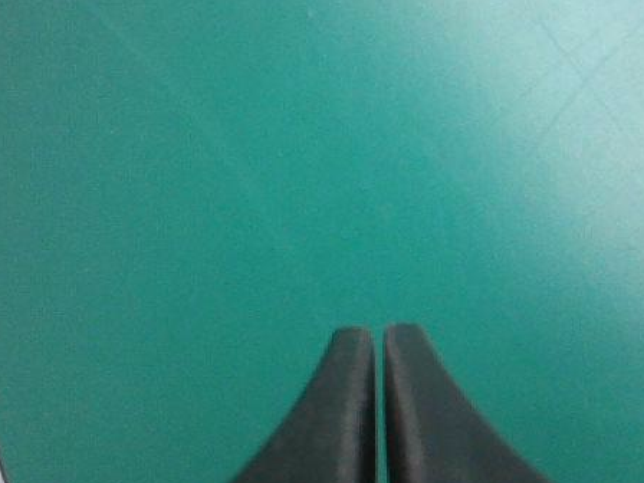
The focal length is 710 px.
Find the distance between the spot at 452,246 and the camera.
304 millimetres
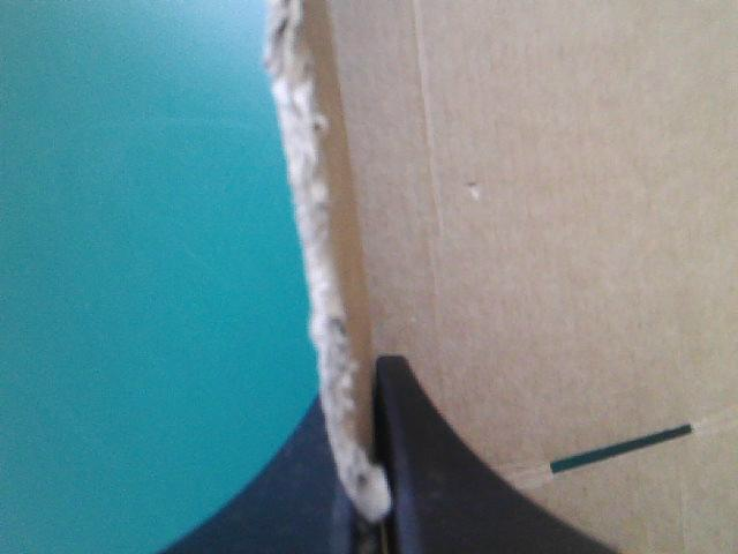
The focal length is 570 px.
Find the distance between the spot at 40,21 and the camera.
371 millimetres
